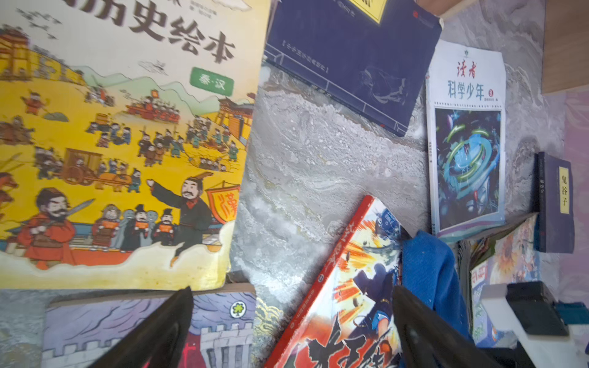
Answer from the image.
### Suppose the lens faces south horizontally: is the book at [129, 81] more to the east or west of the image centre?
East.

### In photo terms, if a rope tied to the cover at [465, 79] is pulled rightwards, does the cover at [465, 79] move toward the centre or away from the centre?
Away from the centre.

